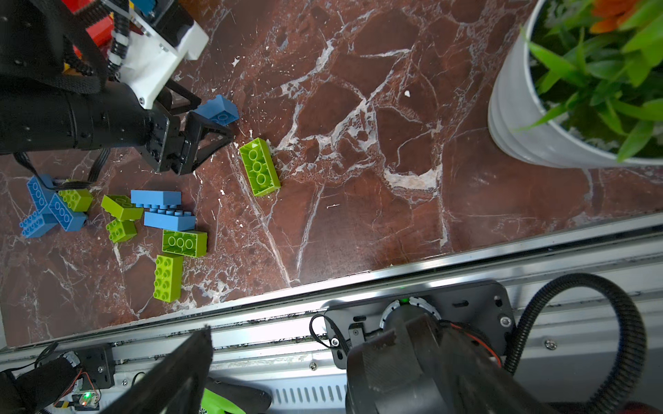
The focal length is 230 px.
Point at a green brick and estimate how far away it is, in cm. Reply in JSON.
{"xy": [263, 178], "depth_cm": 30.9}
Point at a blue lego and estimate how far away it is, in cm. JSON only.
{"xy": [219, 109], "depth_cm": 30.7}
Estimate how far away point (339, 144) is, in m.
0.294
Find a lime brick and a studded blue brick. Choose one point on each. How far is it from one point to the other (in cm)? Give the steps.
Lime brick: at (116, 204), depth ~ 36.4 cm
Studded blue brick: at (178, 223), depth ~ 33.1 cm
Difference across the image ~ 12.0 cm
Depth difference = 36.4 - 33.1 = 3.3 cm
Total distance = sqrt(difference across the image**2 + depth difference**2) = sqrt(12.0**2 + 3.3**2) = 12.4 cm
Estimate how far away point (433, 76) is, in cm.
26.2
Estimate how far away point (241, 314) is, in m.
0.341
